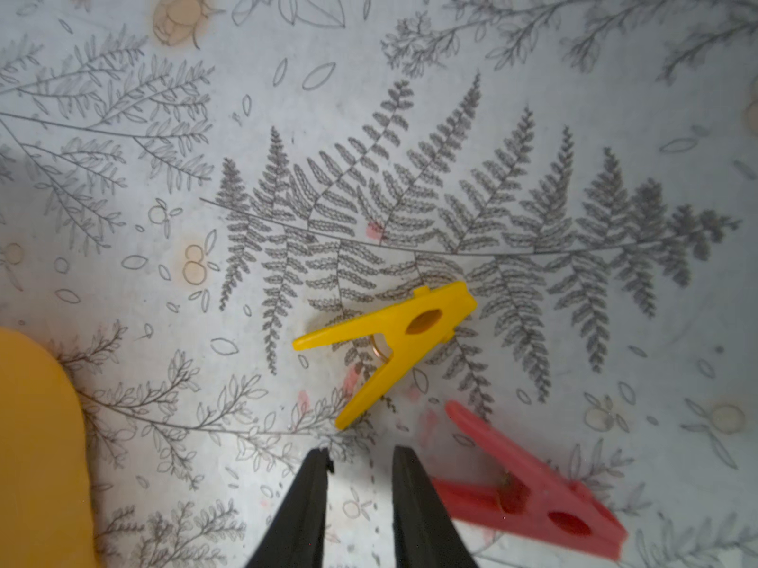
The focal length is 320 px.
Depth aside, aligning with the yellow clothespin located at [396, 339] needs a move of 0.010 m to the right and 0.033 m up.
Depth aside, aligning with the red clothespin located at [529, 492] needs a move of 0.047 m to the right and 0.001 m down.
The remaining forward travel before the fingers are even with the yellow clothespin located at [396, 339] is 0.014 m.
